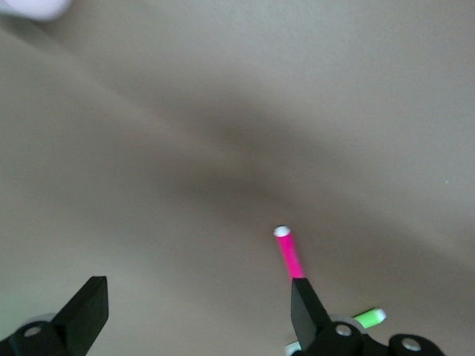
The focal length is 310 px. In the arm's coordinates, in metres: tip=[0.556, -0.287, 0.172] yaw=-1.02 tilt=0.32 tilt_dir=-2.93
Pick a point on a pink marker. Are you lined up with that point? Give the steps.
Pink marker: at (283, 231)
Where the gripper would land: (228, 161)
Error right in the picture: about 0.062 m
Error up in the picture: about -0.082 m
Picture right, in the arm's axes = (cos(yaw), sin(yaw)) = (cos(-1.02), sin(-1.02)) = (0.523, -0.852)
Picture up, in the arm's axes = (-sin(yaw), cos(yaw)) = (0.852, 0.523)
Move = error right * picture right + error up * picture up = 0.062 * (0.523, -0.852) + (-0.082) * (0.852, 0.523) = (-0.037, -0.096) m
Target = tip + move = (0.556, -0.287) + (-0.037, -0.096) = (0.519, -0.383) m
Length of the move = sqrt((-0.037)^2 + (-0.096)^2) = 0.103 m
Lined up (within 0.02 m)? 0.103 >= 0.02, so no
